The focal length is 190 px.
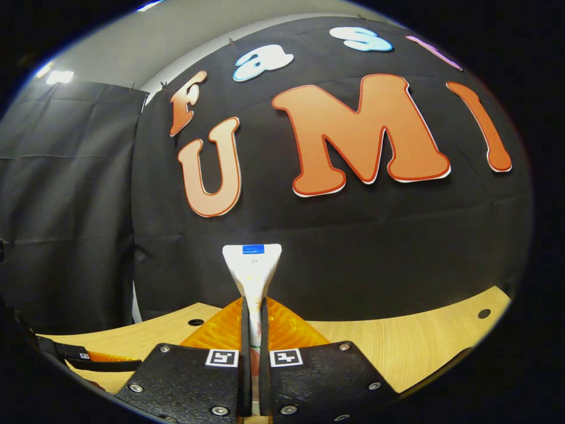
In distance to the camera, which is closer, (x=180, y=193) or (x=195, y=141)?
(x=195, y=141)

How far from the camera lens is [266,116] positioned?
1.378ft

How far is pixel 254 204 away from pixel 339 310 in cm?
37.3

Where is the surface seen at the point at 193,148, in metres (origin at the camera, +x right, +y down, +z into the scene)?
(-0.286, -0.244, 0.545)

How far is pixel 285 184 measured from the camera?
421 mm

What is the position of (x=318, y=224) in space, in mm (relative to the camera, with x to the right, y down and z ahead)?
(77, 30, 400)

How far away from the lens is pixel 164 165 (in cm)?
61.8

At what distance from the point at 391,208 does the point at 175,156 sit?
71.8 centimetres

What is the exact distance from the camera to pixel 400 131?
0.951ft

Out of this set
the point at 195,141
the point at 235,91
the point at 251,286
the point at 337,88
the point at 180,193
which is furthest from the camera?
the point at 180,193

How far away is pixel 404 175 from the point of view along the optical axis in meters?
0.305

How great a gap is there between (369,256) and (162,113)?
1020mm

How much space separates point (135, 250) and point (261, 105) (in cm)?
77.4

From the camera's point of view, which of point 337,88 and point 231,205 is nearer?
point 337,88

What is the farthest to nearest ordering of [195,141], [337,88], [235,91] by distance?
[195,141], [235,91], [337,88]

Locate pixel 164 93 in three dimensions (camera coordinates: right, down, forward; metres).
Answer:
(-0.583, -0.735, 0.657)

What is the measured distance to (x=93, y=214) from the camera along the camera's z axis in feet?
1.444

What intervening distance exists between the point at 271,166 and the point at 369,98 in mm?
300

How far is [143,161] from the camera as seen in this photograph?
24.61 inches

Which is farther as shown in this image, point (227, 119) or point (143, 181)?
point (143, 181)

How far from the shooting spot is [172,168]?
24.24 inches

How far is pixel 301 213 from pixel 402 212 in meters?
0.218

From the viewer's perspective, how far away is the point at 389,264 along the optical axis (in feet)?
1.115
